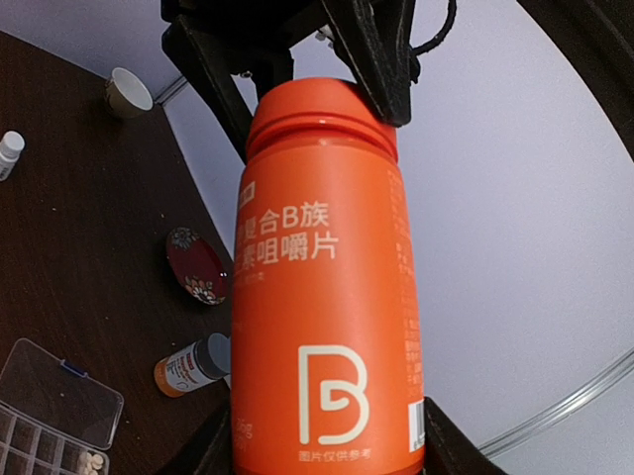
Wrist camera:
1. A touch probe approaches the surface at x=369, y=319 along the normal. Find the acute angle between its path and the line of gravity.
49°.
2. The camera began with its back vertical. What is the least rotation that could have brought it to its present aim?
13°.
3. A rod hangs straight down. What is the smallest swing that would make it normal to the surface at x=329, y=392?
67°.
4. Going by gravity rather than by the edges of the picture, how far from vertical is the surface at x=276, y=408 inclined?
2°.
